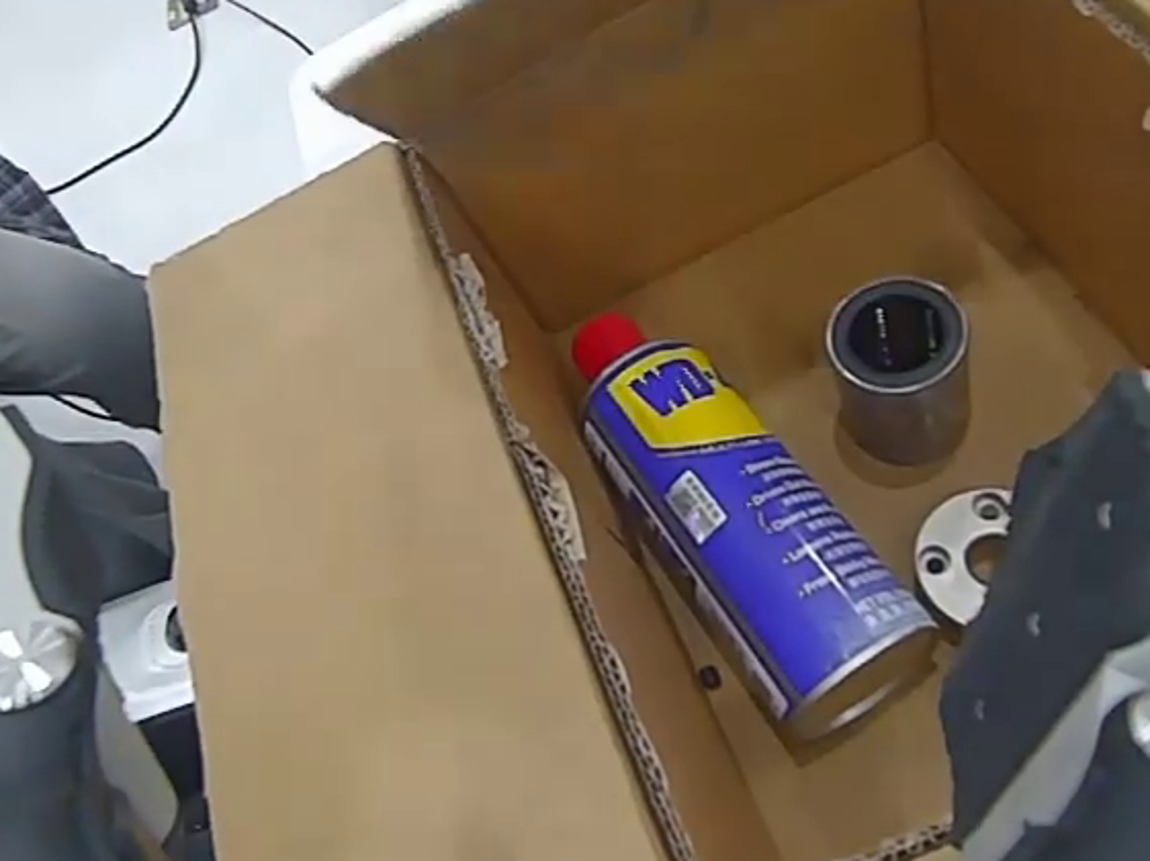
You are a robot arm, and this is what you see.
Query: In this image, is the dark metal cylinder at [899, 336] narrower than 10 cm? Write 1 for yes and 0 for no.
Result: 1
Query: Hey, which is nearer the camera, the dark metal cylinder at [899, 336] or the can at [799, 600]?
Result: can
